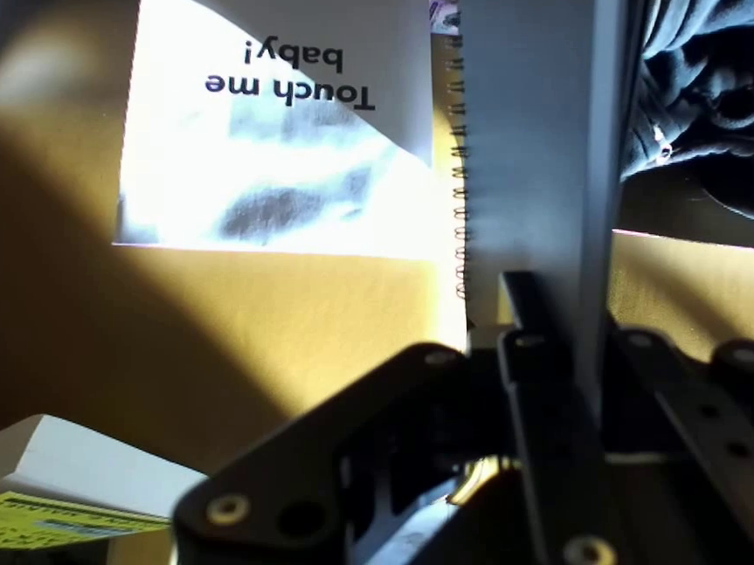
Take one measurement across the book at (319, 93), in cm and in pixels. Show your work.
Physical size ≈ 22.5 cm
Edge pixels: (130, 85), (430, 99)
Size in the image = √((430 − 130)² + (99 − 85)²) = 300 px
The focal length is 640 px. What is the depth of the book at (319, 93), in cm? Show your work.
Distance from the camera = focal length × physical size ÷ size in the image = 640 × 22.5 ÷ 300 = 48.0 cm
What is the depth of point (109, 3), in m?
0.516
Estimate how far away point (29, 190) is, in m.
0.477
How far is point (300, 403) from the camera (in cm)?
48.7
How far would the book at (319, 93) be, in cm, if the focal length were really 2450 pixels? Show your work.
Distance from the camera = focal length × physical size ÷ size in the image = 2450 × 22.5 ÷ 300 = 183.8 cm
